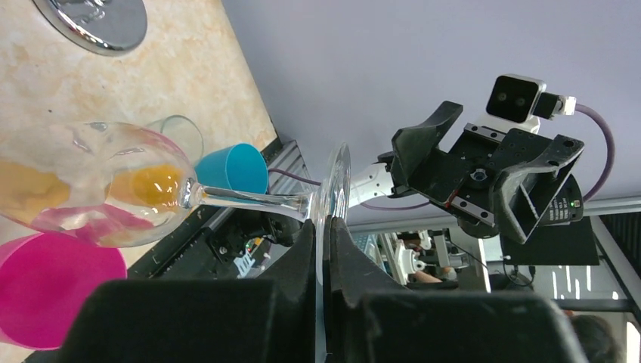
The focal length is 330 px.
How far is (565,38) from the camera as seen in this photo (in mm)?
590

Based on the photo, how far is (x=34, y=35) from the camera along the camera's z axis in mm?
376

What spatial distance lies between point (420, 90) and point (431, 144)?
0.453 m

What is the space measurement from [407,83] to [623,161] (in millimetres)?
469

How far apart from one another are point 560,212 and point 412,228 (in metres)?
0.557

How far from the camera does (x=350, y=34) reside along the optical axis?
711 millimetres

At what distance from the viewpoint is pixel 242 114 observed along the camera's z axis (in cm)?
70.5

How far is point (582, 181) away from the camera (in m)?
0.712

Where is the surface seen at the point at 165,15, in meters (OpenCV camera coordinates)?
(-0.274, -0.285, 0.555)

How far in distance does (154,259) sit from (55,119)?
8.77 inches

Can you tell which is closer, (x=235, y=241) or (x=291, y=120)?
(x=235, y=241)

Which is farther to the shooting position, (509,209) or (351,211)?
(351,211)

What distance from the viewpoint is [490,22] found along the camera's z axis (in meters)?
0.615

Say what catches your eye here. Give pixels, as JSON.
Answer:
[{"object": "wine glass", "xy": [121, 185]}]

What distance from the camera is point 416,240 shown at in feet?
4.977

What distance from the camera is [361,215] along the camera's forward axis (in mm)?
933

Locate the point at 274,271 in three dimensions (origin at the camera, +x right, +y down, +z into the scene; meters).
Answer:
(-0.013, 0.023, 0.086)

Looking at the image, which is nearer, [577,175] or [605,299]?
[577,175]
